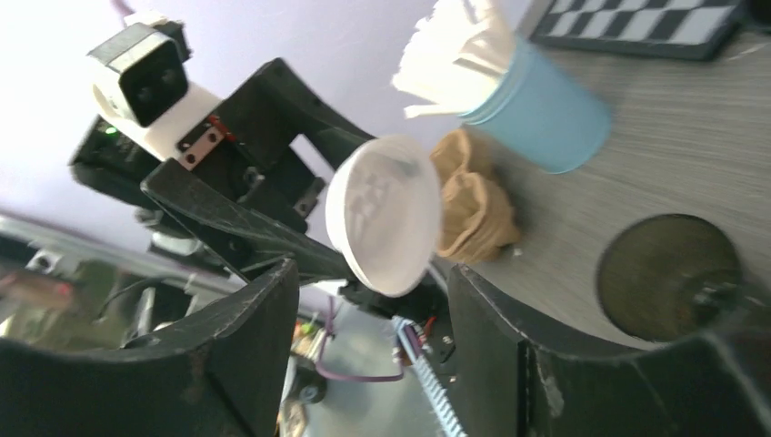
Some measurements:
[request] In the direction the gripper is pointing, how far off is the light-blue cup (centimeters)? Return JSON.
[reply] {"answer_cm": 28.1}
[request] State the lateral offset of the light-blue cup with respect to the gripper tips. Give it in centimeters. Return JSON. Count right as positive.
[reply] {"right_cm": 18.4}
